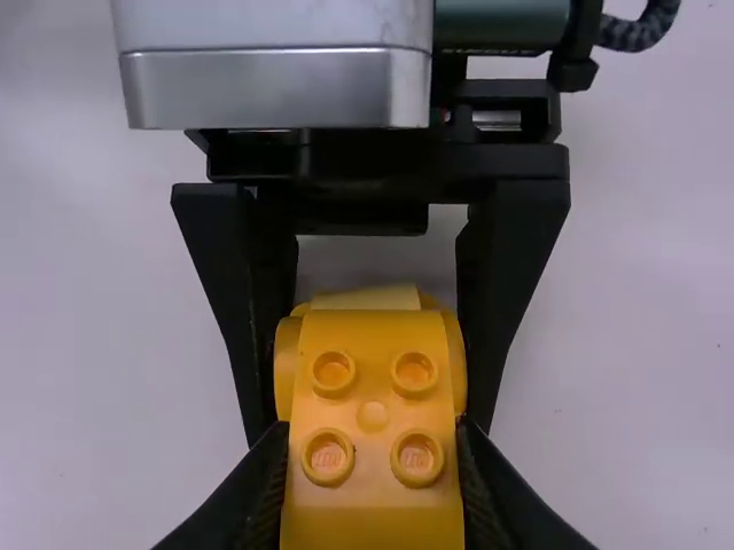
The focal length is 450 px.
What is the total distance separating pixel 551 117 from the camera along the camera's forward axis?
0.376ft

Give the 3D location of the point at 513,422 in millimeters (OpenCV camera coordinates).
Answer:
(48, 47, 149)

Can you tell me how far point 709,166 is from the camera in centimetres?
22.1

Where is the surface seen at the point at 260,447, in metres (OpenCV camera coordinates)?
(-0.019, 0.029, 0.079)

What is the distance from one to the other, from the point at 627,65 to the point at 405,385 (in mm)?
289

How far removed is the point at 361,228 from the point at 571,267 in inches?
3.76

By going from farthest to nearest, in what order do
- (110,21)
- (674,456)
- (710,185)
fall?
1. (110,21)
2. (710,185)
3. (674,456)

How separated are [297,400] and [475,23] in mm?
79

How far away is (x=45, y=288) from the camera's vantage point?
0.186 meters

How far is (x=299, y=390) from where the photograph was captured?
3.55 inches

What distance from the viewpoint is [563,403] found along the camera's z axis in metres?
0.152

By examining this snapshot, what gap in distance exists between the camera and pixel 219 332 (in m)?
0.172

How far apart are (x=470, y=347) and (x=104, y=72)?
0.981 feet

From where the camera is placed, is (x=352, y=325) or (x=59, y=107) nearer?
(x=352, y=325)

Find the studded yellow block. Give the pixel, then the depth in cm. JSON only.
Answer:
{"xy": [374, 418], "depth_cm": 8.6}

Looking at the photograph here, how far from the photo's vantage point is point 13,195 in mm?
220

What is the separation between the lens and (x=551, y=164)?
10.8 cm
